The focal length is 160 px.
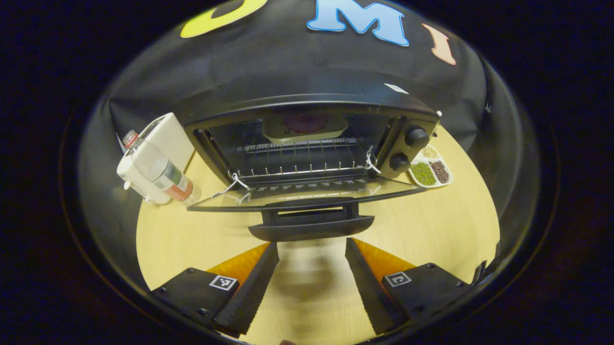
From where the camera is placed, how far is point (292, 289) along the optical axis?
0.166m

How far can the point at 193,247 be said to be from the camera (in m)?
0.197

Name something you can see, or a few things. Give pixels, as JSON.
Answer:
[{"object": "oven", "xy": [307, 139]}]

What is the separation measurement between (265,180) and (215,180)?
127 millimetres

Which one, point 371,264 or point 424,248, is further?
point 424,248

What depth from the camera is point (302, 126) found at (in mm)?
277

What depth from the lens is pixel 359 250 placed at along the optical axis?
11.2 cm

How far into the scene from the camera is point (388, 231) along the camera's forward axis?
0.697 feet

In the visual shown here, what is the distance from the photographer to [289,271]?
18.5 centimetres

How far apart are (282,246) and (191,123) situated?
0.758ft

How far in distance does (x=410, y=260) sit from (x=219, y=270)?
10.56 inches

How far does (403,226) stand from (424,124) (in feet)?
0.631

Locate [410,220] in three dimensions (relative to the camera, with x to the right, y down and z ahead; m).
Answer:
(0.186, 0.091, 0.220)

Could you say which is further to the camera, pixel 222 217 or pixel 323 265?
pixel 222 217

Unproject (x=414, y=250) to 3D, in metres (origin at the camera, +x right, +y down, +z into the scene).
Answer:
(0.183, 0.146, 0.184)

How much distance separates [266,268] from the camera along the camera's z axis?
10.0cm

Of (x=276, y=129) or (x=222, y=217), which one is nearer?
(x=222, y=217)

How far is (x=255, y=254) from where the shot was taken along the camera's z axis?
11.4 cm
